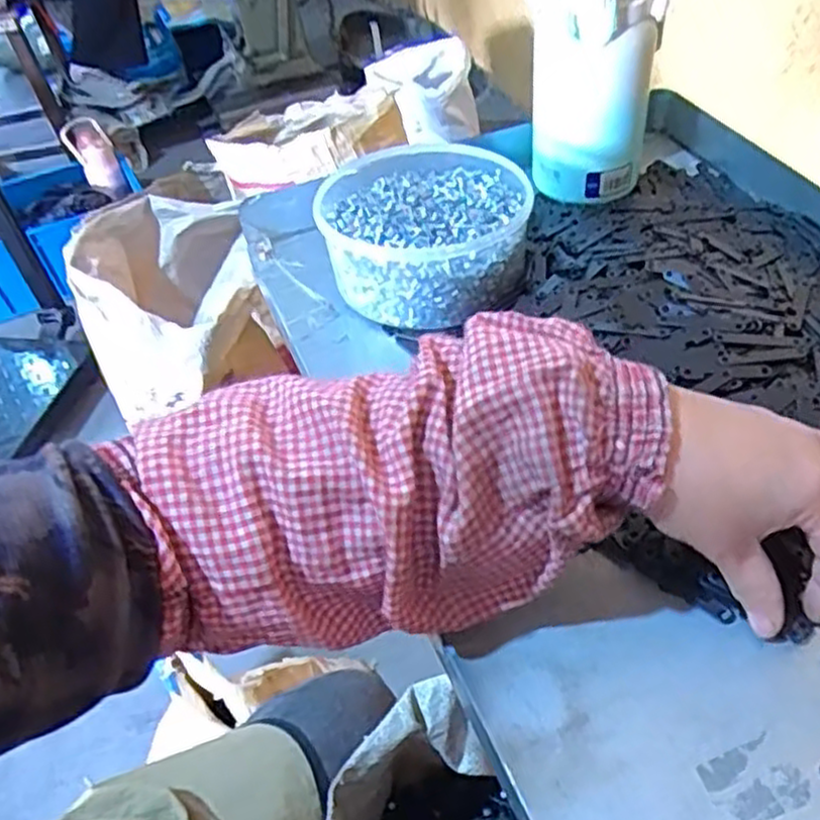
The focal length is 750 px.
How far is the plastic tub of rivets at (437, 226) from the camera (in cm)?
55.9
